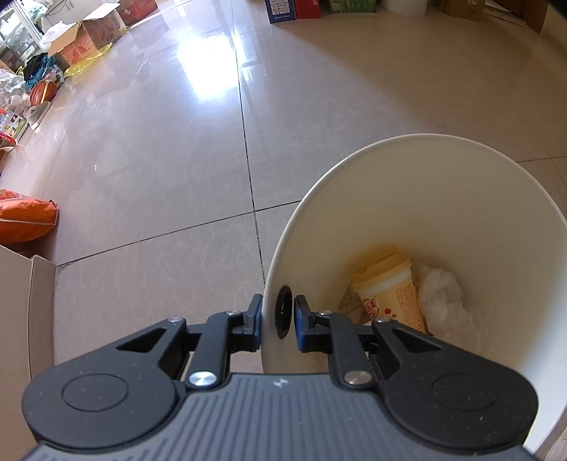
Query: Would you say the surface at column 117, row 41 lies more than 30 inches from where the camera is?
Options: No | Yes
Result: Yes
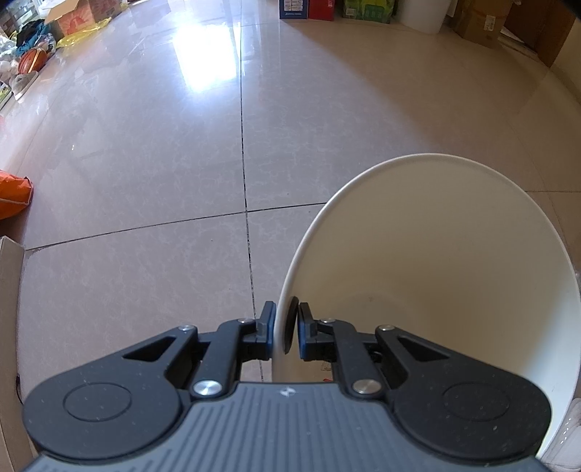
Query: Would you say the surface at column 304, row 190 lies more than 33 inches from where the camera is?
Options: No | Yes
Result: No
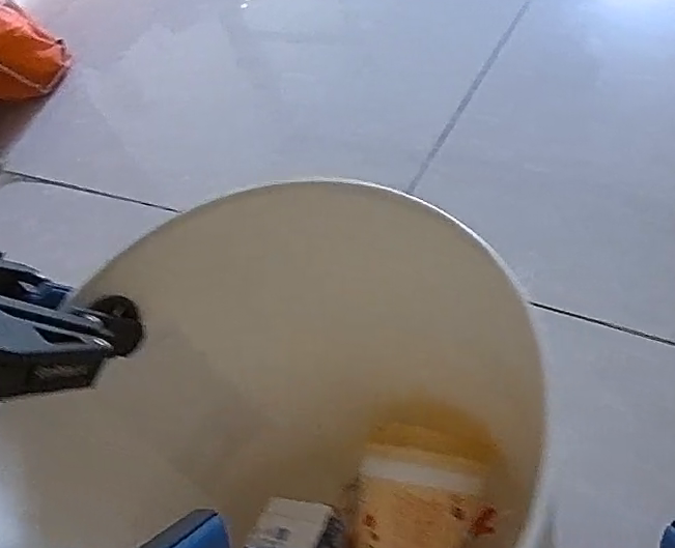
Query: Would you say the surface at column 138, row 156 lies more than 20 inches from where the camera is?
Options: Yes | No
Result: Yes
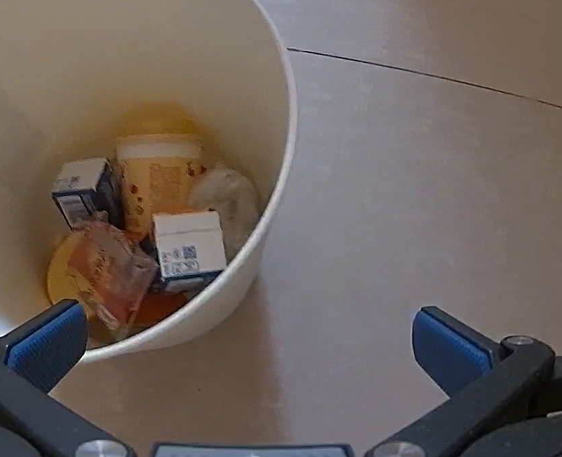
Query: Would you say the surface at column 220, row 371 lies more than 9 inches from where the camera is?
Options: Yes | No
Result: Yes
